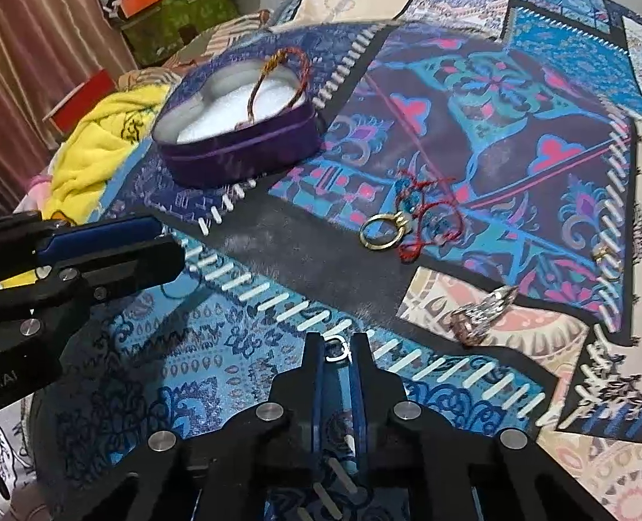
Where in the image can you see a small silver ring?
(338,350)

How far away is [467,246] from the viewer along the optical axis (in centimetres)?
14.6

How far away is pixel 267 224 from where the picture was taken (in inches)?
6.50

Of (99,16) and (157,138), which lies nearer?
(157,138)

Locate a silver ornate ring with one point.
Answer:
[480, 315]

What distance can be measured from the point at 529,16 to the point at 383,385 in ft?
1.970

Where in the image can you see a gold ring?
(381, 232)

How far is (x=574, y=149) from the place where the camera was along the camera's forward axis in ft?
0.490

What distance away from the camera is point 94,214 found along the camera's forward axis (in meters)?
0.227

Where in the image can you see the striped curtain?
[8, 21]

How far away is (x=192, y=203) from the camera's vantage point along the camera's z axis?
18.4cm

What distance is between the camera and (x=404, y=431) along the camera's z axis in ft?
0.241

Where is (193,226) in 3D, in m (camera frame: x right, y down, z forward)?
(-0.067, -0.018, 0.171)

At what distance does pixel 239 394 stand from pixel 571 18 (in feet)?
2.230

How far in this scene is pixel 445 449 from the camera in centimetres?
6.5

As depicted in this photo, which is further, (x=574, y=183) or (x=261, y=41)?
(x=261, y=41)

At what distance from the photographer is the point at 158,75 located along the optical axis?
0.770 m

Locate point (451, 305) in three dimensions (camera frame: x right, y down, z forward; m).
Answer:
(0.053, 0.018, 0.131)

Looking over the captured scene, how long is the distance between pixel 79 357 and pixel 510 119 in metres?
0.269

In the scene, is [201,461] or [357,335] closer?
[201,461]

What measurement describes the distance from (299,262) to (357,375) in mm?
66
